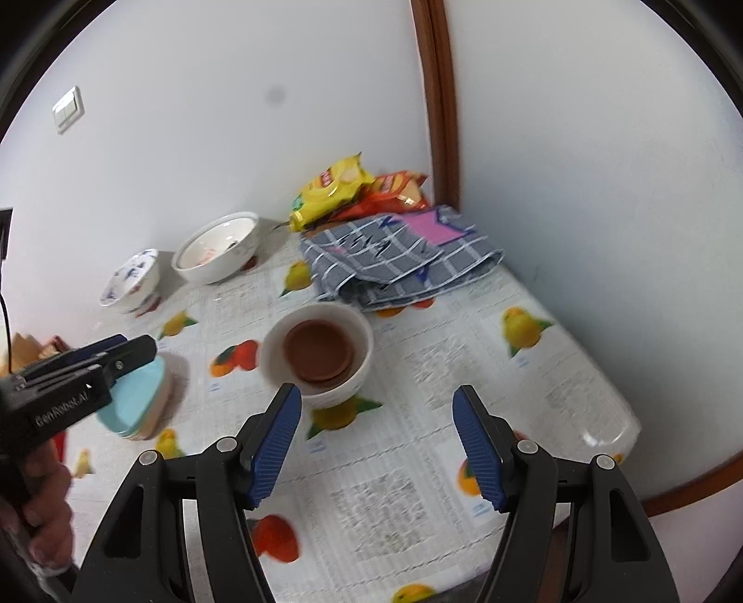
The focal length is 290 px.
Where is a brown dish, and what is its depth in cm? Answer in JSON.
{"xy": [318, 352], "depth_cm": 30.1}
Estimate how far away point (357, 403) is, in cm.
30.0
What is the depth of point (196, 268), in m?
0.42
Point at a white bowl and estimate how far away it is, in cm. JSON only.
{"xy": [272, 363], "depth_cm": 29.2}
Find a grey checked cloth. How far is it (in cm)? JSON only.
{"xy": [385, 260], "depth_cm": 41.6}
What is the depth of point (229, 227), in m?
0.55
